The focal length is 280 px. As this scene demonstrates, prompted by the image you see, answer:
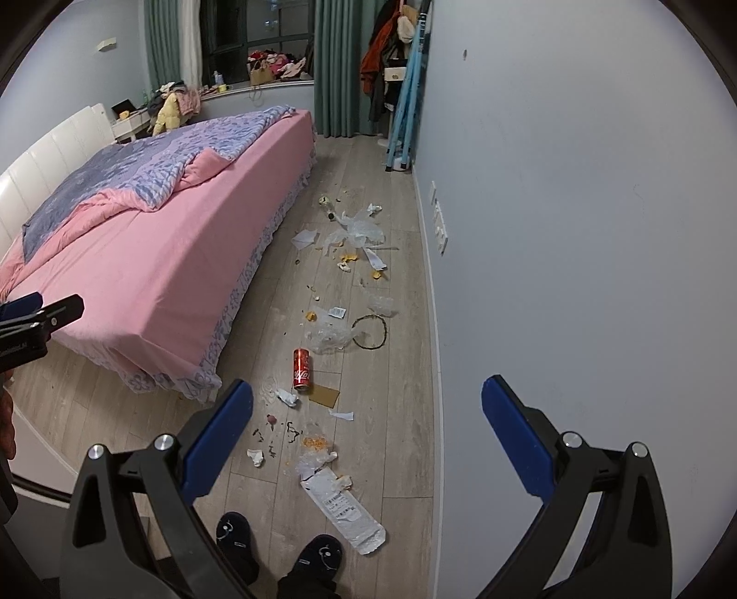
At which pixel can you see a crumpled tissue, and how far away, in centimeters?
(256, 457), 68.9 centimeters

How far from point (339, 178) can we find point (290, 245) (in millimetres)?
748

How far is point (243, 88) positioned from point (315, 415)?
9.783ft

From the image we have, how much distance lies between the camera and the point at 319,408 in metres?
0.808

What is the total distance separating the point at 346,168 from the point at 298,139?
465 mm

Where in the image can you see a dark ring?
[370,333]

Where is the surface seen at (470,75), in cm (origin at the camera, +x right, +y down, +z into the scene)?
(32.0, -71.0, 60.4)

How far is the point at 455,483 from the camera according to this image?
0.597 meters

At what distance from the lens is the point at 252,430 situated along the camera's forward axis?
2.437 feet

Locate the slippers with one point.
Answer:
(318, 557)

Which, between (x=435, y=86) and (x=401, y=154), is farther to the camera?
(x=401, y=154)

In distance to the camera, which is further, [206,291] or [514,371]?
[206,291]

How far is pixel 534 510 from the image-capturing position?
0.270 metres

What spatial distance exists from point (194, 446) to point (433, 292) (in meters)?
1.071

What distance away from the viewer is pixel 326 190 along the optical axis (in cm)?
161.0

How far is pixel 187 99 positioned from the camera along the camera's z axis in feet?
5.307

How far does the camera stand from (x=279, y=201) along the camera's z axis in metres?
1.304

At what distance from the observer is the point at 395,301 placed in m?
1.087

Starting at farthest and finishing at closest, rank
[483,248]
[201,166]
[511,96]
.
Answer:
[201,166] > [483,248] > [511,96]

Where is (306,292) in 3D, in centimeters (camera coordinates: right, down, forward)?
(-24.4, -4.1, 109.0)
